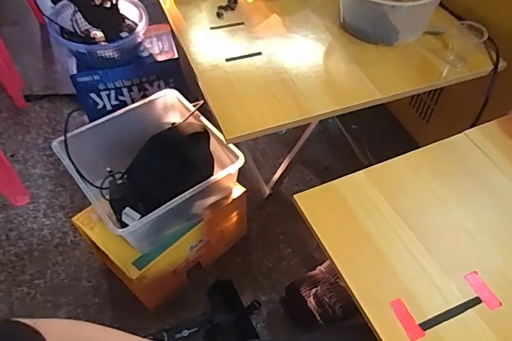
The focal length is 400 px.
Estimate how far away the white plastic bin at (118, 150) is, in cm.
88.3
